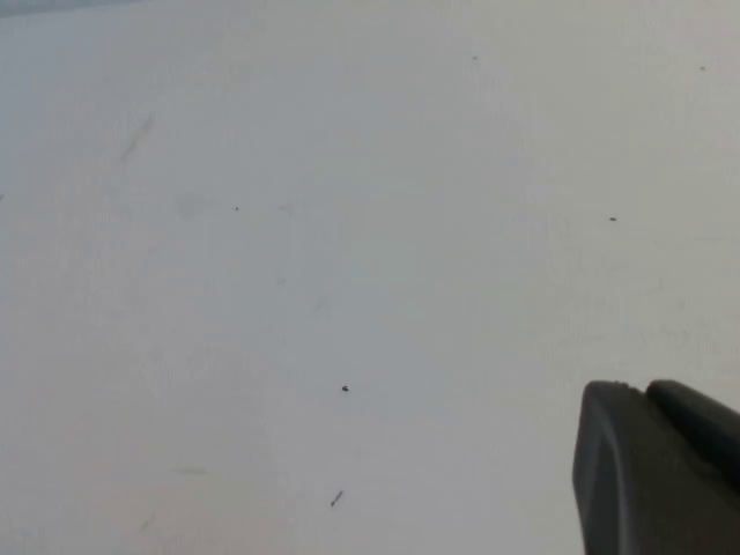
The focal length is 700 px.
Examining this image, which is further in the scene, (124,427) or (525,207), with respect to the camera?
(525,207)

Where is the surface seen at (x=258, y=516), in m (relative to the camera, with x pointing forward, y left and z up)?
(0.258, 0.039, -0.082)

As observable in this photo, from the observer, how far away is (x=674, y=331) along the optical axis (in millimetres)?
309

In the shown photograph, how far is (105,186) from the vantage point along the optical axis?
0.409m

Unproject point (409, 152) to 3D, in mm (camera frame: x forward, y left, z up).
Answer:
(422, -26, 85)

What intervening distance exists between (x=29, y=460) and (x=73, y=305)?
0.085 m

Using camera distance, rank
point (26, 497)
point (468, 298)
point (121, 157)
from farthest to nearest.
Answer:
point (121, 157), point (468, 298), point (26, 497)

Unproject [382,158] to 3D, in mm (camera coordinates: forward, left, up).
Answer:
(417, -10, 80)

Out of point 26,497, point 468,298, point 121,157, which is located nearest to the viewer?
point 26,497

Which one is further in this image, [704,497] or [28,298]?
[28,298]

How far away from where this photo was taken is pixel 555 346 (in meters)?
0.305

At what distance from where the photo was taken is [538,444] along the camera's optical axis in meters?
0.271

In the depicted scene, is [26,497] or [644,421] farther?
[26,497]

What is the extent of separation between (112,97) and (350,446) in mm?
330

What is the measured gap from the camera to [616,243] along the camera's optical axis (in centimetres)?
35.3

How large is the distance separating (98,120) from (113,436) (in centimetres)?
25.5

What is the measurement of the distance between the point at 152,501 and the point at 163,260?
13.6 cm

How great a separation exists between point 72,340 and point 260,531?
5.33 inches

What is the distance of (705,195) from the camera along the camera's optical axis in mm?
378

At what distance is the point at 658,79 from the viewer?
47.4 centimetres

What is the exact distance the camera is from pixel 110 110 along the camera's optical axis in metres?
0.470

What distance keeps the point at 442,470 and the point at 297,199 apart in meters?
0.187

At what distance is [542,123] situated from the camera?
43.8 centimetres
